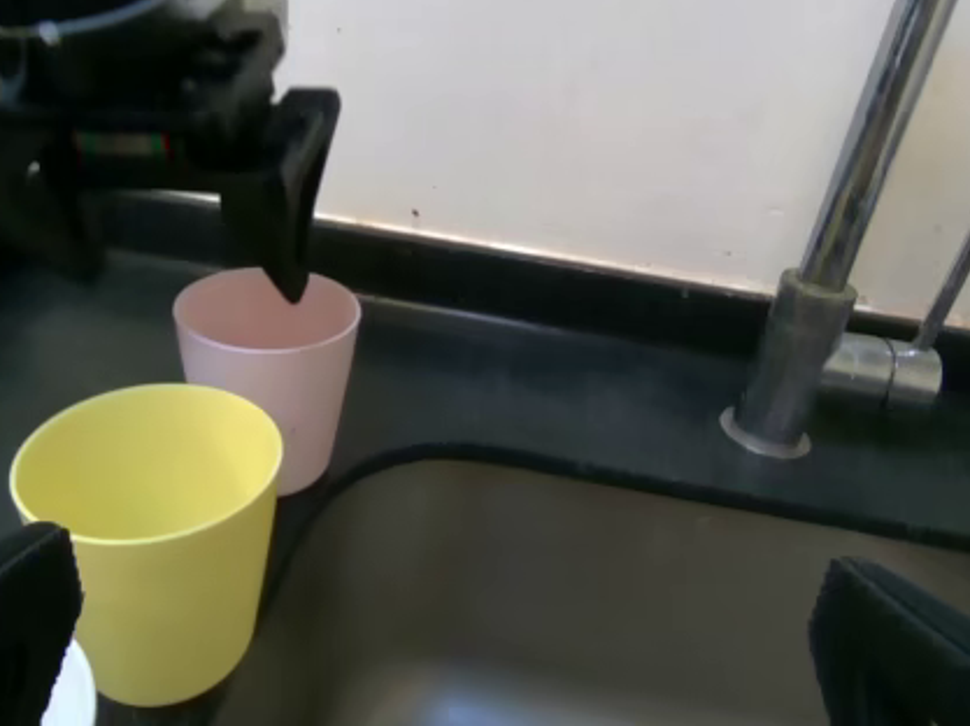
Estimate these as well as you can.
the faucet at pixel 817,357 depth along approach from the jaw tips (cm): 25.5
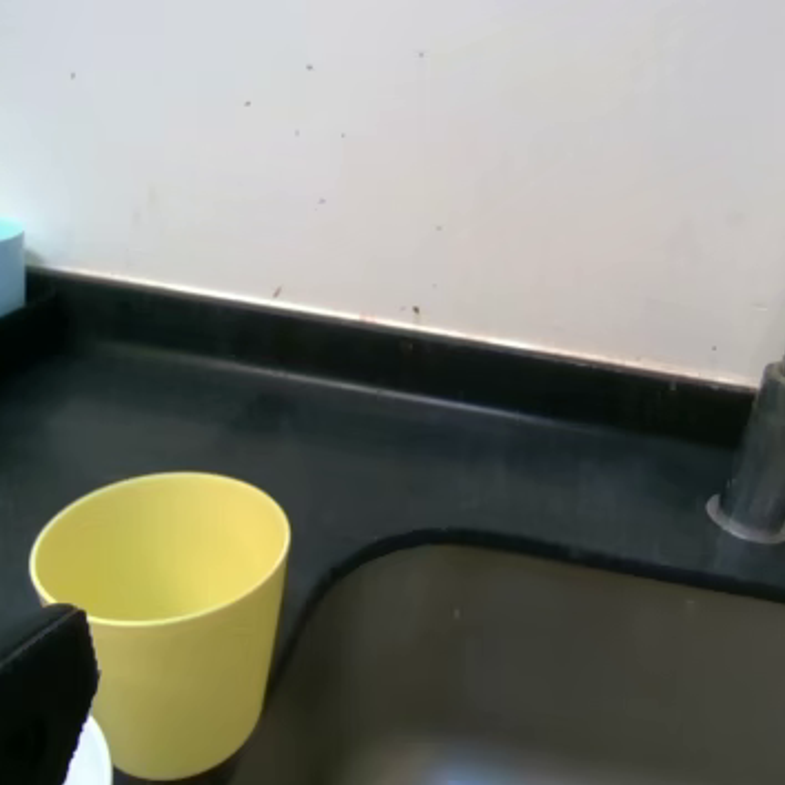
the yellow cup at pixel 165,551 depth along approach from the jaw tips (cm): 13.7
